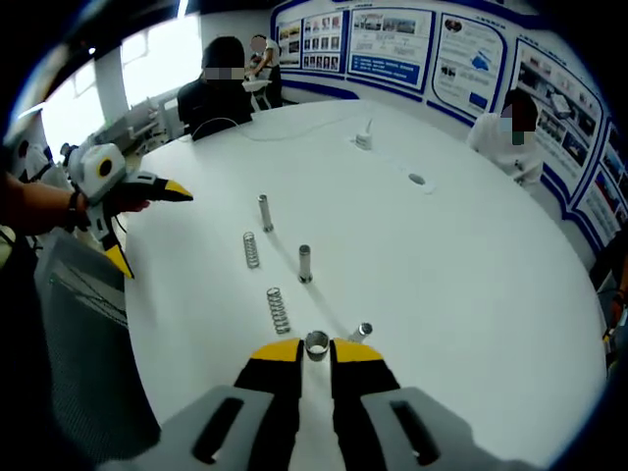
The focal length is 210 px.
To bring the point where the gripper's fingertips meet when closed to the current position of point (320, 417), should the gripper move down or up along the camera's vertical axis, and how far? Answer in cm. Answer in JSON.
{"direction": "down", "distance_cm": 10.8}

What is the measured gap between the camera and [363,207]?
1.106 ft

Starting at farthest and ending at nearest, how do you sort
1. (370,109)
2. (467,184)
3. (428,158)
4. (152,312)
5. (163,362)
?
(370,109) > (428,158) > (467,184) > (152,312) > (163,362)

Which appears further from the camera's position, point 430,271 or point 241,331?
point 430,271

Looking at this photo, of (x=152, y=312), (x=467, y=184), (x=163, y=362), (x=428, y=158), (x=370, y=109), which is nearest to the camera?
(x=163, y=362)

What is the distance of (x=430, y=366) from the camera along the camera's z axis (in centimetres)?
17.7

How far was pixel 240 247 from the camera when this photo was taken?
0.901 feet

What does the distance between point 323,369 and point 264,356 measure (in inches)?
5.19

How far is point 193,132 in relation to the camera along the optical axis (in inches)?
20.52

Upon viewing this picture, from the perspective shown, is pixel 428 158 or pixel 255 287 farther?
pixel 428 158

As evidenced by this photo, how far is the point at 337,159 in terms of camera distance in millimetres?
439

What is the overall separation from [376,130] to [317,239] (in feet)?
1.69

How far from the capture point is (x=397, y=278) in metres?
0.25

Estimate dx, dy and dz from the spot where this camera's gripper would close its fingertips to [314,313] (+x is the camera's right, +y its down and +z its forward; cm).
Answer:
(-0.8, 1.7, 9.6)

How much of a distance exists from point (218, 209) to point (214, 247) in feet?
0.28

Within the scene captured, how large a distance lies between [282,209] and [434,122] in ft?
7.26

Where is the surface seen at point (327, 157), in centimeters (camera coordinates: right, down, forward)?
(2.2, -19.5, 44.5)

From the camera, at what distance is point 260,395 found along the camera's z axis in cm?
5.1

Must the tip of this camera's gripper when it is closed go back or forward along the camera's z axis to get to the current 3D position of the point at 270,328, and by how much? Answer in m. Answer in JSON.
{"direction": "forward", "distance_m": 0.082}

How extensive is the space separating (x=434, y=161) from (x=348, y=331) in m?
0.53

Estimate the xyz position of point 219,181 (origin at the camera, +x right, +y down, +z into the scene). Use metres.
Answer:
(-0.203, -0.127, 0.378)

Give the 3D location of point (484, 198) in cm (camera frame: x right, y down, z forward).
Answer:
(43.3, -11.5, 40.0)

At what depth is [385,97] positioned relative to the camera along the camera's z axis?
6.404ft

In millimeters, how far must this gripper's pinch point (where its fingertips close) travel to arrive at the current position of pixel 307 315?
97

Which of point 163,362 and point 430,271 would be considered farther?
point 430,271

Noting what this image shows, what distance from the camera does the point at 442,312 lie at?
0.22m

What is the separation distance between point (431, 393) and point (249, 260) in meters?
0.28
